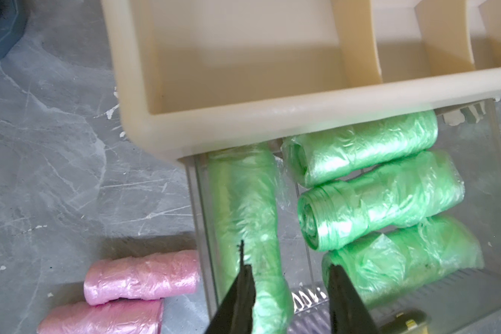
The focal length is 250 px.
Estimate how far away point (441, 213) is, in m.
0.183
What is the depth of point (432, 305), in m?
0.149
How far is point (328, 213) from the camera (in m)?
0.145
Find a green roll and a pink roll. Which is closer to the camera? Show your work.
Green roll: pixel (322, 155), depth: about 14.9 cm
Pink roll: pixel (79, 327), depth: about 23.0 cm
Compare the depths: 14.9 < 23.0
Closer: green roll
